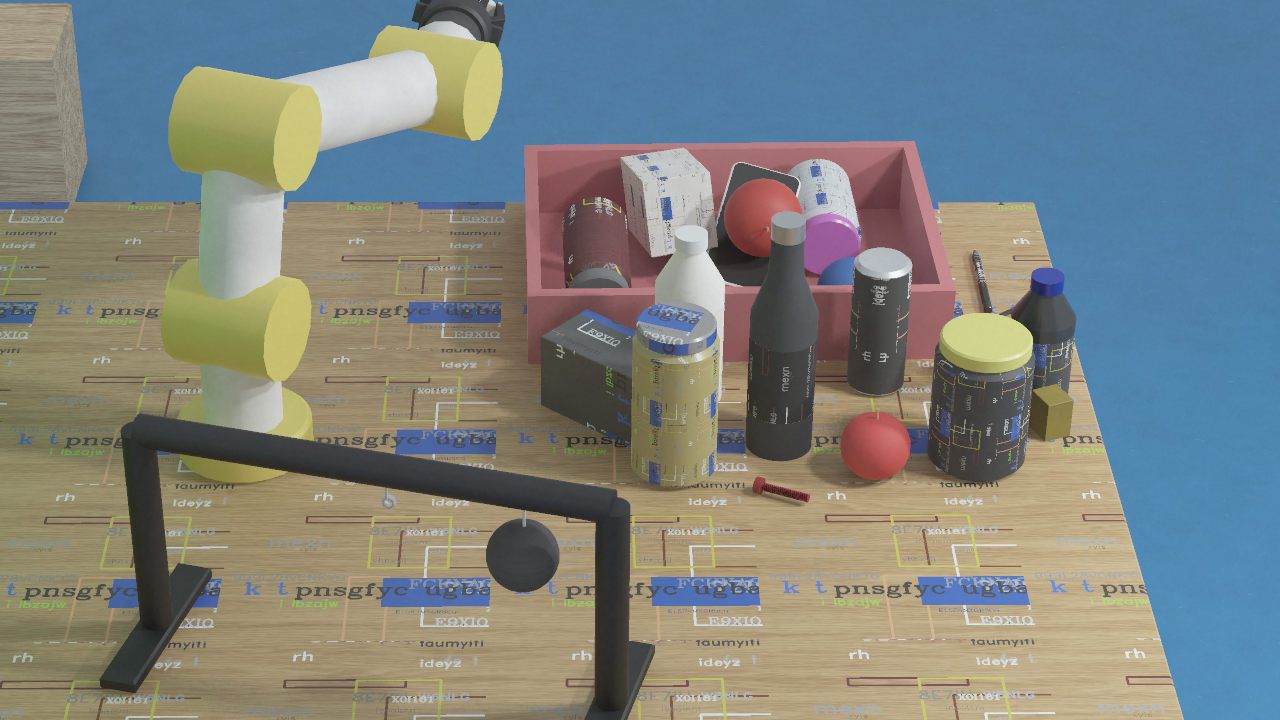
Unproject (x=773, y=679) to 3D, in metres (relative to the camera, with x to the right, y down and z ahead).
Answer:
(0.107, 0.256, 2.237)

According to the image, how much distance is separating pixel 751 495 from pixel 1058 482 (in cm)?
27.4

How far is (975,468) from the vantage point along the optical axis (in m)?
2.46

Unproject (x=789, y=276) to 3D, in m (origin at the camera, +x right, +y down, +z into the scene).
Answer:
(0.129, -0.072, 2.414)

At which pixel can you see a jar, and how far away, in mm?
[827, 214], 2740 mm

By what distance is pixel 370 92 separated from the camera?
2.45m

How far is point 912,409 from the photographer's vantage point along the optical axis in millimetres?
2575

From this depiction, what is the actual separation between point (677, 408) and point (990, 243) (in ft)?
1.84

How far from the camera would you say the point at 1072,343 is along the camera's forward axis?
2538 mm

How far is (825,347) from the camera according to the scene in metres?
2.64

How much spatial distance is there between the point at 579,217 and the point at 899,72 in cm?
209.1

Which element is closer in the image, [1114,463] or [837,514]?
[837,514]

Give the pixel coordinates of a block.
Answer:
(1051,412)

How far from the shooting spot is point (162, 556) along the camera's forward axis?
2.23 metres

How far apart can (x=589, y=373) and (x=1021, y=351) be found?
1.270 ft

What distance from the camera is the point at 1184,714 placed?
128.44 inches

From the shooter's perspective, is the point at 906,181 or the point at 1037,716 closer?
the point at 1037,716

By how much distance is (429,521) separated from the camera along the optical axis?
7.924 ft

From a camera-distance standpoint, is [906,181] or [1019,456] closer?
[1019,456]
